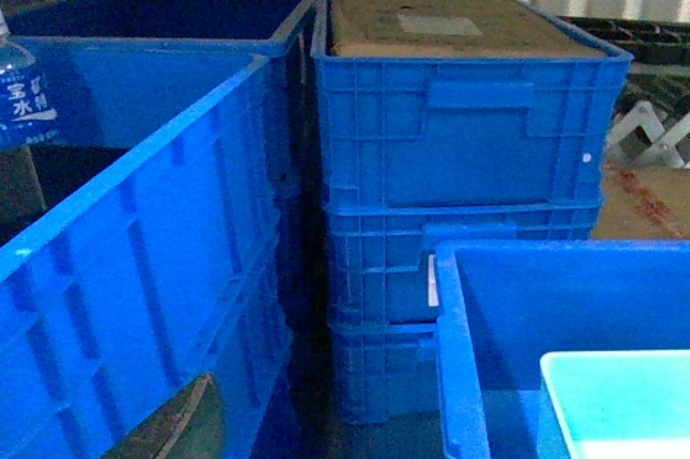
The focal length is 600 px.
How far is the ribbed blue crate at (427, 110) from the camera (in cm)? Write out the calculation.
Actual size ~ 30.1 cm
Opposite edges: (319, 107), (611, 116)
Apparent size = sqrt((611 - 319)**2 + (116 - 107)**2) = 292 px
Distance = focal length * actual size / apparent size = 600 * 30.1 / 292 = 61.8 cm
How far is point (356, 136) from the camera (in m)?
0.586
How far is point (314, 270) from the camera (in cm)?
74.0
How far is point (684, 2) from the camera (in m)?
1.500
